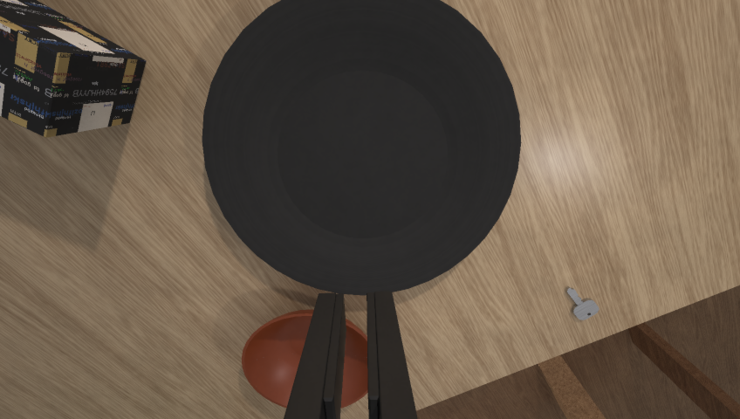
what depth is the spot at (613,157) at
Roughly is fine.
280mm
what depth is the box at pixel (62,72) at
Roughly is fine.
181mm
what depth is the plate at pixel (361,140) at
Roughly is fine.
267mm
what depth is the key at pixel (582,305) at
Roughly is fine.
344mm
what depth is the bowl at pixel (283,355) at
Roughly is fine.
361mm
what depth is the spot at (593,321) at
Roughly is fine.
358mm
